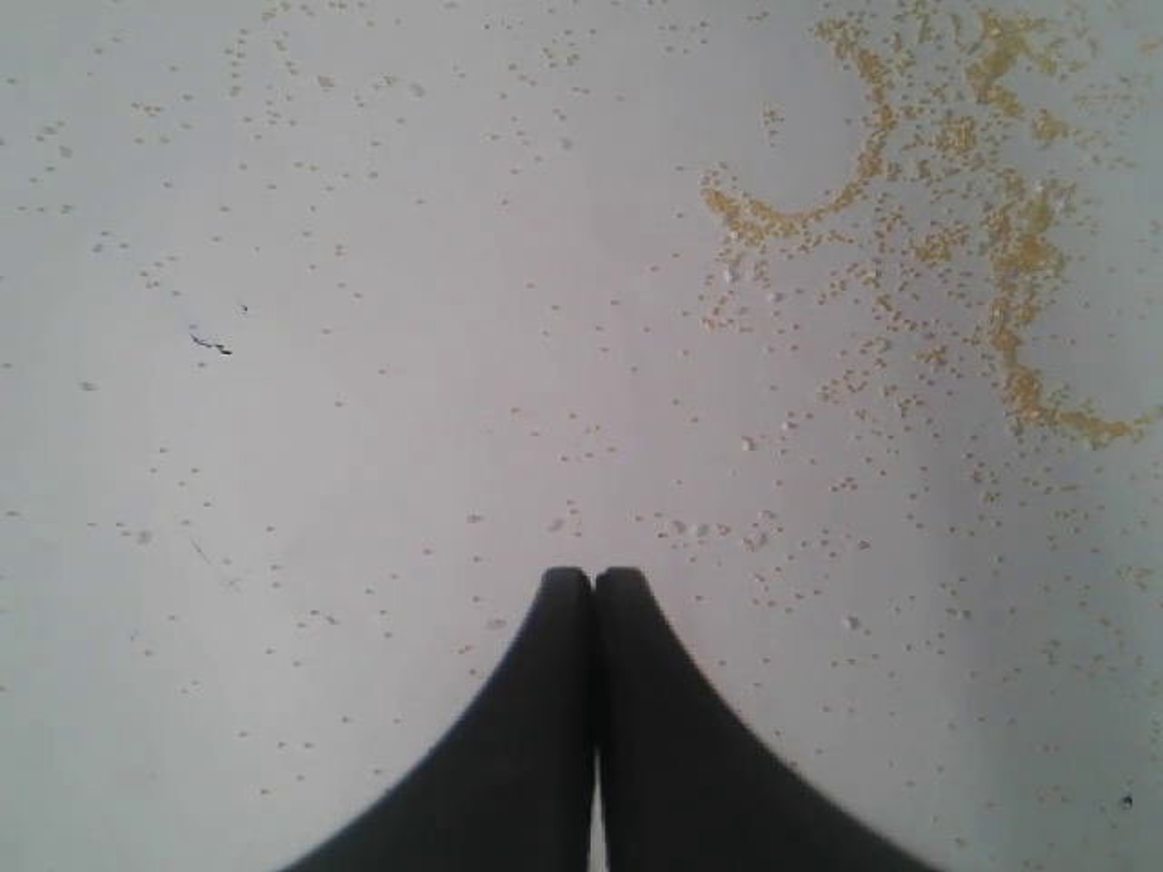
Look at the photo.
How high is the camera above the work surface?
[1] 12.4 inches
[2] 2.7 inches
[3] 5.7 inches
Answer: 1
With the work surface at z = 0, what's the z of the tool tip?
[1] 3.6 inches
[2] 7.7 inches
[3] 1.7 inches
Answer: 2
